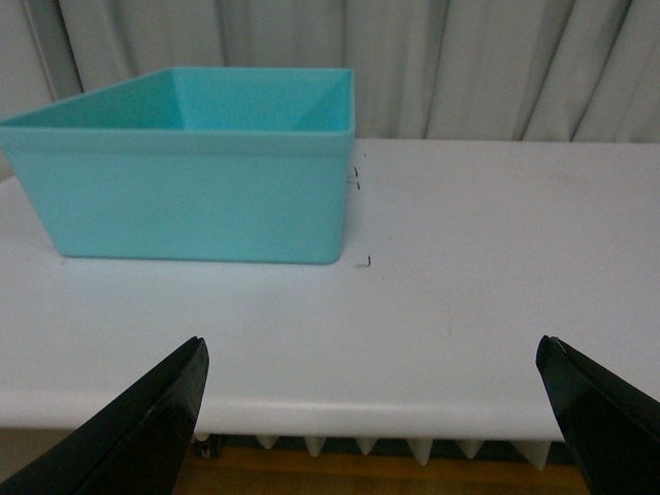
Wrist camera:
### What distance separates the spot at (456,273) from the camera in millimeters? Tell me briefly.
Along the camera's viewing axis, the spot at (456,273) is 352 mm out.

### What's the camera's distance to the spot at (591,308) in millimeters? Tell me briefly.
Looking through the camera, the spot at (591,308) is about 320 mm away.

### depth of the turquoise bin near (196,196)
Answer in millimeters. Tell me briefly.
The distance between the lens and the turquoise bin near (196,196) is 316 mm.

